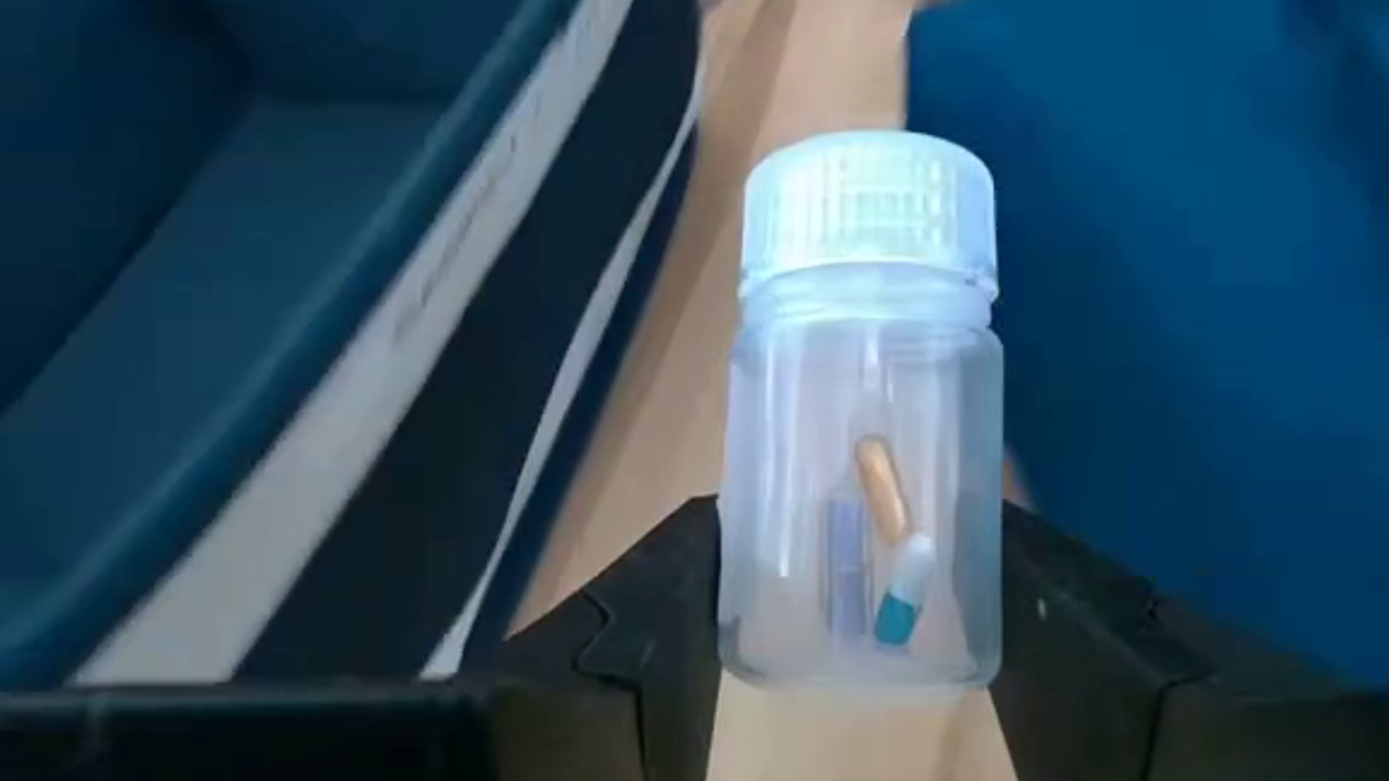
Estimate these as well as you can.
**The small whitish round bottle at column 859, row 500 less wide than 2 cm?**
No

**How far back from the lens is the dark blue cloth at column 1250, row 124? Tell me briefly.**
I'd say 15.3 cm.

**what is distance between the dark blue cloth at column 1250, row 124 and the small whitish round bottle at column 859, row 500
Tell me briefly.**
~12.7 cm

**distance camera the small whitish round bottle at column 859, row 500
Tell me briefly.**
It's about 8.3 cm away.

